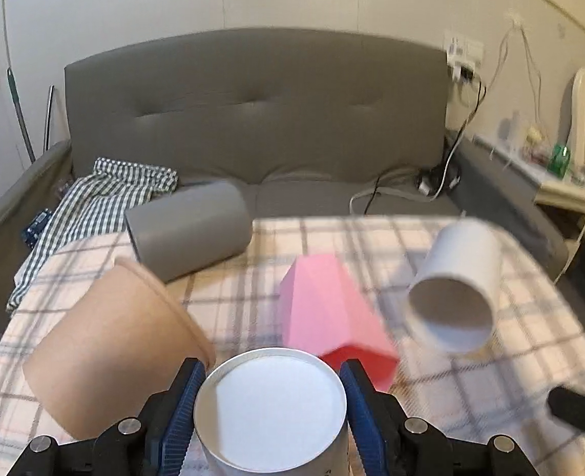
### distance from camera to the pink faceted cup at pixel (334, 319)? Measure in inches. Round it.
6 inches

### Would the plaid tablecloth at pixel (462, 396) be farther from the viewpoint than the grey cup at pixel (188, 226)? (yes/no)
No

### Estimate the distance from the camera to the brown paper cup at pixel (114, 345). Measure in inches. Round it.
5 inches

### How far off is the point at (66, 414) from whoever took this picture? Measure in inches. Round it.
4 inches

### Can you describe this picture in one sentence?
Several cups in different colours lie on their sides on a checked cloth in front of a grey padded backrest, with a white rounded object held by dark gripper fingers up close.

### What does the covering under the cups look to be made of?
Woven fabric

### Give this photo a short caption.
Tipped cups on a checked cloth

